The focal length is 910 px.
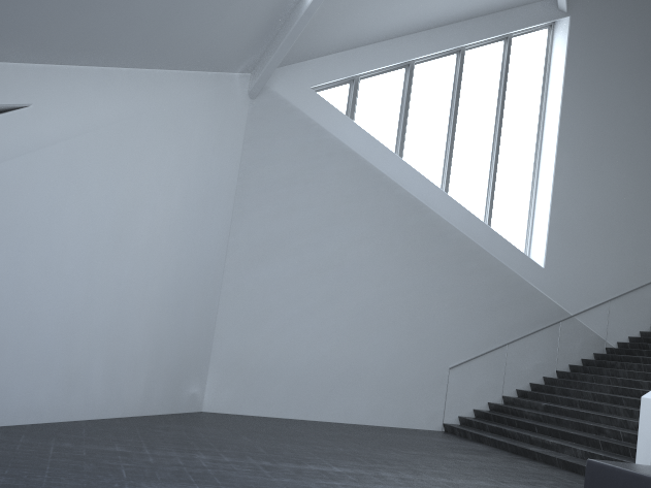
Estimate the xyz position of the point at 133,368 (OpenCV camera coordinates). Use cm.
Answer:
(-276, 180, 1339)

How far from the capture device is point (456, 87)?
19.6m

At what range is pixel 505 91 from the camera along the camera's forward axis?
20262 mm

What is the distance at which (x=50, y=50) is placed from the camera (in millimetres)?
10813

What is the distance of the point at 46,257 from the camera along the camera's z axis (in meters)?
11.1

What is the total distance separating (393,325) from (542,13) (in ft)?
26.1

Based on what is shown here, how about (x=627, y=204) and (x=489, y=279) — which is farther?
(x=627, y=204)

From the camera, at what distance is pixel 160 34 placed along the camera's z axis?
12493 millimetres

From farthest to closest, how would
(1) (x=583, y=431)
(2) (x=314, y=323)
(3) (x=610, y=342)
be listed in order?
(3) (x=610, y=342) > (2) (x=314, y=323) > (1) (x=583, y=431)

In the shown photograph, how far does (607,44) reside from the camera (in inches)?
839

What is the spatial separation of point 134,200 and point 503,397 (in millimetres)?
9811

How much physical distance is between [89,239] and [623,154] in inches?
555

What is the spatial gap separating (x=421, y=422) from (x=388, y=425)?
0.80m

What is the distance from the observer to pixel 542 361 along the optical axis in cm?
1994

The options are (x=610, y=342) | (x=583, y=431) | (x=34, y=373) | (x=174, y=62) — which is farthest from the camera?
(x=610, y=342)

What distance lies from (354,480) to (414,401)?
332 inches

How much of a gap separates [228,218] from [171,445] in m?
5.94

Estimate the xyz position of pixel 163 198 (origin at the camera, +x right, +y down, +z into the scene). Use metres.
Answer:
(-2.40, -0.68, 13.73)

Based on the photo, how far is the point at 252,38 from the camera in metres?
15.0

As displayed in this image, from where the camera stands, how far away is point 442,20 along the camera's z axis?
18.5 m

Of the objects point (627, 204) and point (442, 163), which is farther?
point (627, 204)

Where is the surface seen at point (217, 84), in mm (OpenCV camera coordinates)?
(-1780, -2635, 15114)

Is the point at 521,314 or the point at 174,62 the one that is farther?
the point at 521,314
